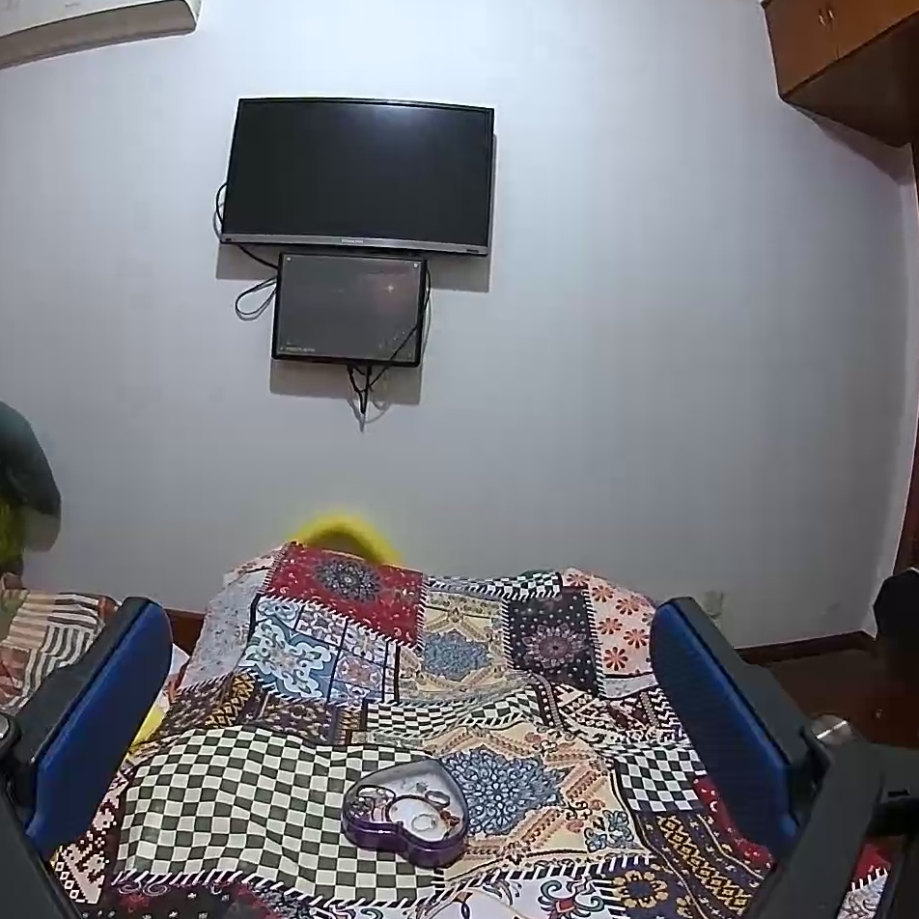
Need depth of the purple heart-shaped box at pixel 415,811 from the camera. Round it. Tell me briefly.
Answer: It's roughly 41 centimetres from the lens.
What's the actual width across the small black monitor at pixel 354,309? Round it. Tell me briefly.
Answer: My estimate is 39 centimetres.
